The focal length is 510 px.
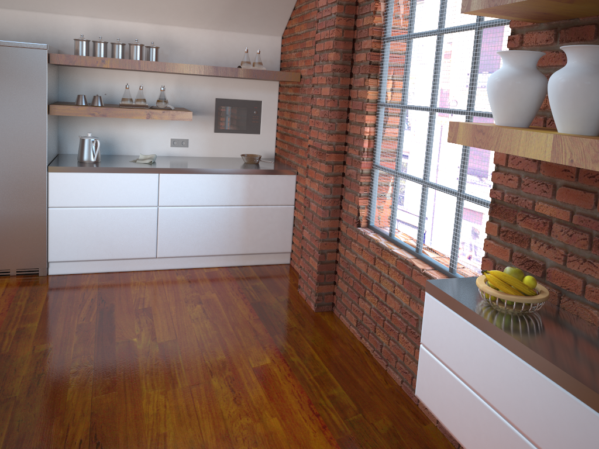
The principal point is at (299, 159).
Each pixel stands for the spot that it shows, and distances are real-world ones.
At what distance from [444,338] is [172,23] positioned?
3782 millimetres

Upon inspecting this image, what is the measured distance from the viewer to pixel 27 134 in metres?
3.80

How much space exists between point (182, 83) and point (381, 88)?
7.41 ft

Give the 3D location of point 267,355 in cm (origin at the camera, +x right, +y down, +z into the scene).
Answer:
(-19, 115, 303)

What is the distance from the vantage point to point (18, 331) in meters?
3.12

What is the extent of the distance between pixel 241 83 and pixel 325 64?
5.14ft

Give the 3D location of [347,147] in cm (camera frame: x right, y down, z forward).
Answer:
(33, -8, 352)

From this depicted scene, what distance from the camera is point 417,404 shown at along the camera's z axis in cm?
263

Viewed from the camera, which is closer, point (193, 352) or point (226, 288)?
point (193, 352)

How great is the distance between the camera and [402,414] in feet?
8.36

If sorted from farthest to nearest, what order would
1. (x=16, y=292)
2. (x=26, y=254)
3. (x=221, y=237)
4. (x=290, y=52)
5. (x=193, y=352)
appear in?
(x=290, y=52)
(x=221, y=237)
(x=26, y=254)
(x=16, y=292)
(x=193, y=352)

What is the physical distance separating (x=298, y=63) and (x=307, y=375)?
267 cm

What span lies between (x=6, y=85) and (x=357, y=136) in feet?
8.35

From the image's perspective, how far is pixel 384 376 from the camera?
288 centimetres

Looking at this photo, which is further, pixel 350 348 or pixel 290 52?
pixel 290 52

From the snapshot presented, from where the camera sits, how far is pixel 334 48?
343 centimetres

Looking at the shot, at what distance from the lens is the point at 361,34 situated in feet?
11.0

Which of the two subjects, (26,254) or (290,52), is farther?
(290,52)

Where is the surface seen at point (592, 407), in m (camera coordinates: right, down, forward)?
(0.72, 0.61, 1.27)

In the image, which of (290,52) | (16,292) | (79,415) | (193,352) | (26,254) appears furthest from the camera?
(290,52)

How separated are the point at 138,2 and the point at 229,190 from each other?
178 centimetres

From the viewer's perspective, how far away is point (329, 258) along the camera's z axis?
11.9ft

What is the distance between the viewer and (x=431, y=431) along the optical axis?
2429 millimetres
